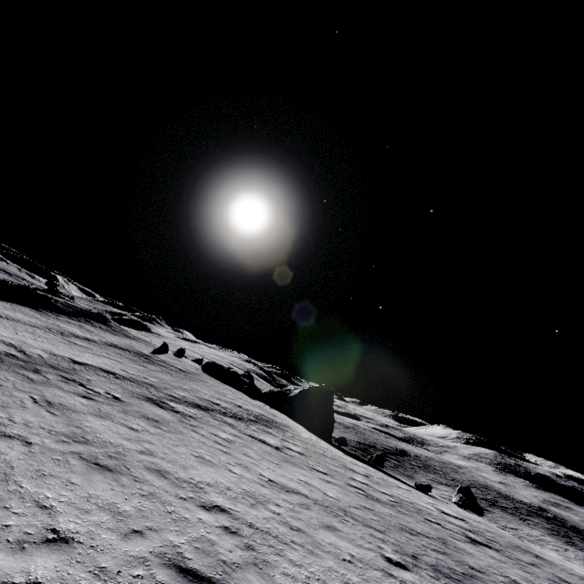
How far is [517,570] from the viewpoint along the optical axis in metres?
12.2

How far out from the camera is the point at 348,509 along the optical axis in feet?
38.7

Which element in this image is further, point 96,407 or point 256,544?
point 96,407

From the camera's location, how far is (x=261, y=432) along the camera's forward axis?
19.0m

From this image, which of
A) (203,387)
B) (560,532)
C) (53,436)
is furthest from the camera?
(560,532)

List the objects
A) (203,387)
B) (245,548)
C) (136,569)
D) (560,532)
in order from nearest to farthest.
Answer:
(136,569) < (245,548) < (203,387) < (560,532)

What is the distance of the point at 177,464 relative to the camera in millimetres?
9703

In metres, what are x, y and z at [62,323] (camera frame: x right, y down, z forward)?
(-26.23, 3.60, 33.38)

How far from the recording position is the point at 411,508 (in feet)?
49.8

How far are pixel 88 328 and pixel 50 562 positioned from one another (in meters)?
38.7

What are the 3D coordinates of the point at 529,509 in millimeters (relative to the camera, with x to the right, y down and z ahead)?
(47292, 43298, 58094)

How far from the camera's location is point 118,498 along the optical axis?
6.73 m

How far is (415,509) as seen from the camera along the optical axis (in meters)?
15.3

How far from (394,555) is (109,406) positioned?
12.2 m

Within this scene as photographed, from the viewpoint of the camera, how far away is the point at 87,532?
5.41 metres

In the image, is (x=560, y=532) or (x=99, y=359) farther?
(x=560, y=532)

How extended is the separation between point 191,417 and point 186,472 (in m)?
7.24

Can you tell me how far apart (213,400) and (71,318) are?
1114 inches

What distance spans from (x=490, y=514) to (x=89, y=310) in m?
74.3

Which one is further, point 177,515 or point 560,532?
point 560,532

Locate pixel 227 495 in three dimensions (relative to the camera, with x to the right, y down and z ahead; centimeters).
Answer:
(-197, 625, 895)

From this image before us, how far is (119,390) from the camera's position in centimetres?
1603

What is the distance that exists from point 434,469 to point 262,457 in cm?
6860
